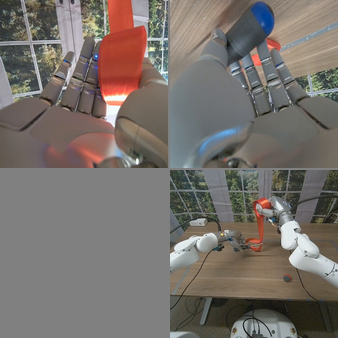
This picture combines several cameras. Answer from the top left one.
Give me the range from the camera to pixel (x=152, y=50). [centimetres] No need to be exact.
Estimated at 59 cm.
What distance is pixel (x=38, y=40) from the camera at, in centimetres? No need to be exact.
About 47 cm from the camera.
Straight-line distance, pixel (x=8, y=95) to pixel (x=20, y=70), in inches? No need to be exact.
Just about 5 in.
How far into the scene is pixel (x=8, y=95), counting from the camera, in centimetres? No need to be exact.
Pixel (x=8, y=95) sits about 50 cm away.
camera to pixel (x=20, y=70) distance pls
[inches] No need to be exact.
Its depth is about 19 in.
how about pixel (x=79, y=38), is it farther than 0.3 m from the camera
yep
